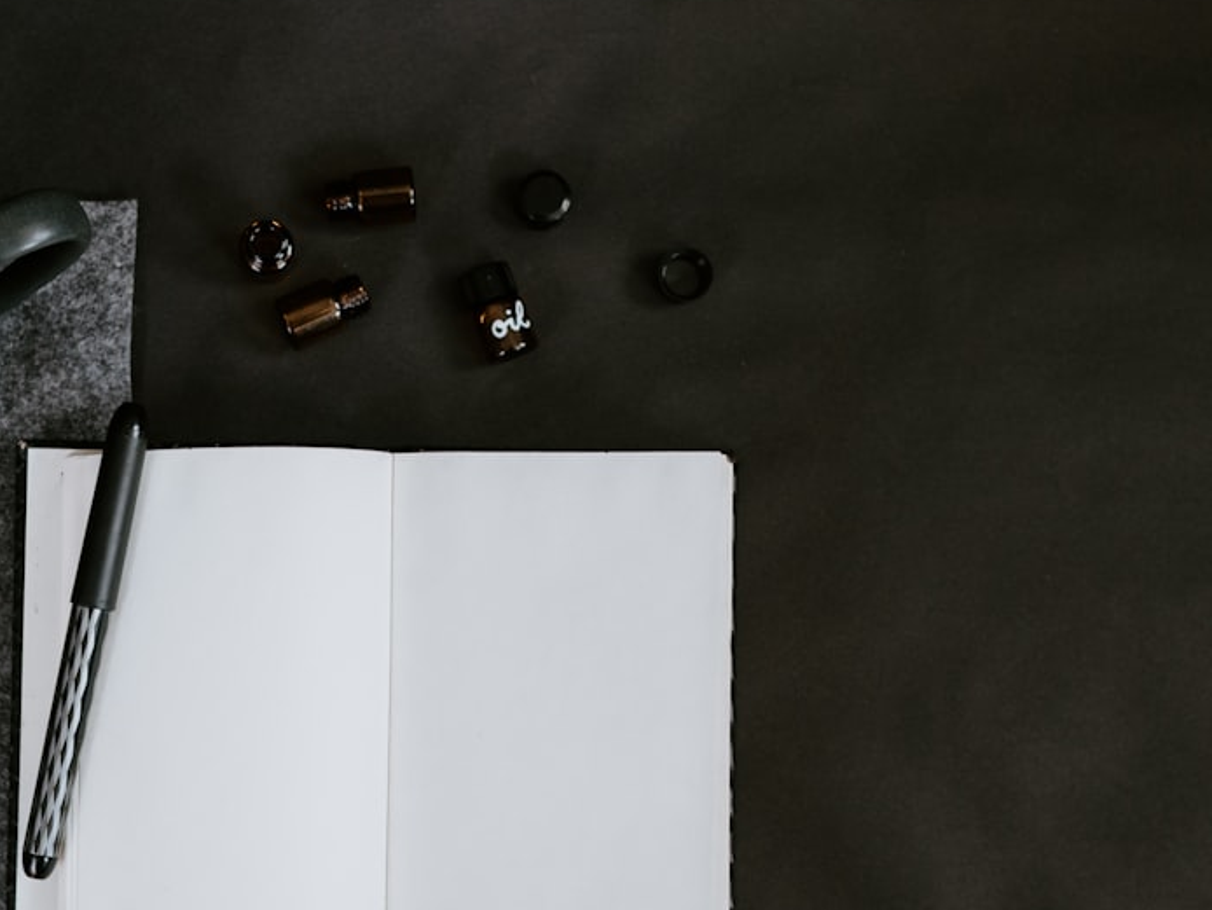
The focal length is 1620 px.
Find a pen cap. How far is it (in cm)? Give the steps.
Position in the image: (112, 510)
Edges: (93, 606), (133, 404)
Size in the image = sqrt((133 - 93)^2 + (606 - 404)^2) = 206 px
Actual size: about 5.8 cm
Depth = focal length * actual size / size in the image = 1620 * 5.8 / 206 = 45.6 cm
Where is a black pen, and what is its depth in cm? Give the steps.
Position in the image: (86, 634)
Edges: (37, 879), (135, 404)
Size in the image = sqrt((135 - 37)^2 + (879 - 404)^2) = 485 px
Actual size: about 13.8 cm
Depth = focal length * actual size / size in the image = 1620 * 13.8 / 485 = 46.1 cm
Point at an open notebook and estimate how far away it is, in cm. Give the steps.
Position in the image: (386, 772)
Edges: (20, 835), (727, 699)
Size in the image = sqrt((727 - 20)^2 + (835 - 699)^2) = 720 px
Actual size: about 21.0 cm
Depth = focal length * actual size / size in the image = 1620 * 21.0 / 720 = 47.2 cm
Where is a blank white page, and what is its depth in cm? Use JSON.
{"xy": [559, 767], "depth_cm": 47.7}
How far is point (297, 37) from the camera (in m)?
0.51
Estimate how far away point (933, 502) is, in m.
0.50
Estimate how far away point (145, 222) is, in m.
0.50
